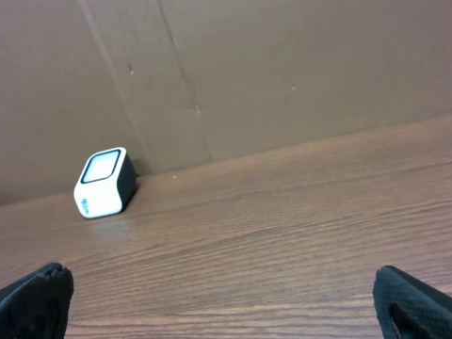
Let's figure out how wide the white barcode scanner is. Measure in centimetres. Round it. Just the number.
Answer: 12
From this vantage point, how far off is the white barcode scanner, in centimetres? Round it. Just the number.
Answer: 55
